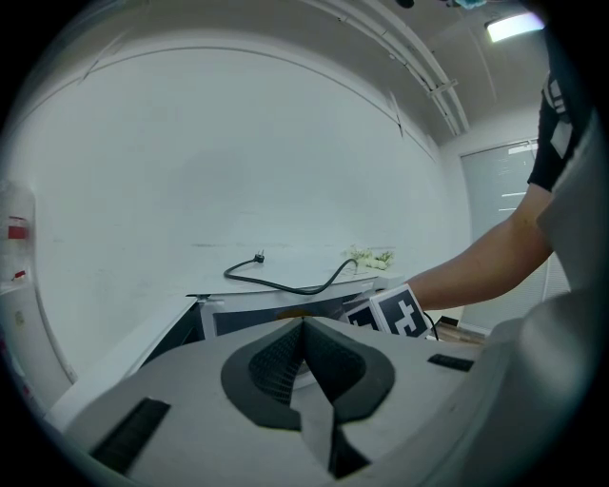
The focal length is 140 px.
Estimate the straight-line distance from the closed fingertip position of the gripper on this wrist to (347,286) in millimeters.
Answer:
193

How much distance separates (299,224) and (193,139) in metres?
0.539

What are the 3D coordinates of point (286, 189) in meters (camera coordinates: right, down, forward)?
(-0.071, -0.213, 0.544)

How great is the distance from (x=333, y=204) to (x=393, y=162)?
70.4cm

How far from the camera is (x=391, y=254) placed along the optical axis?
604 mm

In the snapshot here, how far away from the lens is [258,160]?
1.626 feet

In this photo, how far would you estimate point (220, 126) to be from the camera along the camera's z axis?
427 millimetres

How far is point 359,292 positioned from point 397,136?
138.5cm

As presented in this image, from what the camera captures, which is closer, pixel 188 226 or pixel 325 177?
pixel 188 226

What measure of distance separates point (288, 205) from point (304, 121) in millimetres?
456

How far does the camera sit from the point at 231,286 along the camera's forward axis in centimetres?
20.8

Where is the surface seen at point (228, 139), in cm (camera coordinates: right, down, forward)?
(-29.4, -40.5, 44.6)

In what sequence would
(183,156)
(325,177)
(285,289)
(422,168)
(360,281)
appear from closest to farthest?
1. (285,289)
2. (360,281)
3. (183,156)
4. (325,177)
5. (422,168)

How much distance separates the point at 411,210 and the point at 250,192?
3.688ft

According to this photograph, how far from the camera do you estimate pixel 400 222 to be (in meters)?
0.871

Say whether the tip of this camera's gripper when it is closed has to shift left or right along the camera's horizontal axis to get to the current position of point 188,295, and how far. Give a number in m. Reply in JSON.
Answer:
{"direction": "left", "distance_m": 0.165}

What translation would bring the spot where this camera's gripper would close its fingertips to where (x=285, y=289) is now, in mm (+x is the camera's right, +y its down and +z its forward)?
(-37, 17, 101)

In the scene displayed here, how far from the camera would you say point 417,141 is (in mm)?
1142

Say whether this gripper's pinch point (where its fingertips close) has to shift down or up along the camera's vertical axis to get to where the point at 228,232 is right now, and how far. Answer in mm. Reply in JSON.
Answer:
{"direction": "up", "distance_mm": 91}

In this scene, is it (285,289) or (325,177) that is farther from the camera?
(325,177)

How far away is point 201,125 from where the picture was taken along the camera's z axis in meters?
0.395

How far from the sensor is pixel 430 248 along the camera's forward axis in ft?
3.679

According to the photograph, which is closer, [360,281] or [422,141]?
[360,281]

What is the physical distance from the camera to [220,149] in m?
0.436

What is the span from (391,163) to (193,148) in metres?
1.151

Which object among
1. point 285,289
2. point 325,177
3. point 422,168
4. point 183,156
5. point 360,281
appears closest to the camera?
point 285,289

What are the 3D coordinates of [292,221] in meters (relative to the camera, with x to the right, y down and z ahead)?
(-0.048, -0.088, 0.553)
